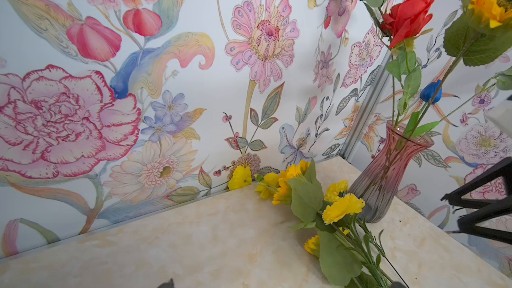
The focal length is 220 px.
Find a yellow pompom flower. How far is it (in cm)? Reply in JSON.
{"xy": [348, 205], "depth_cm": 33.5}
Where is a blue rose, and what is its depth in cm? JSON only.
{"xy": [429, 90], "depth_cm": 44.3}
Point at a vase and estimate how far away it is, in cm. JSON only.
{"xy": [376, 185], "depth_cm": 49.5}
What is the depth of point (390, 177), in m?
0.476
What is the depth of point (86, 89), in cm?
24.8
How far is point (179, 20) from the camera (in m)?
0.272
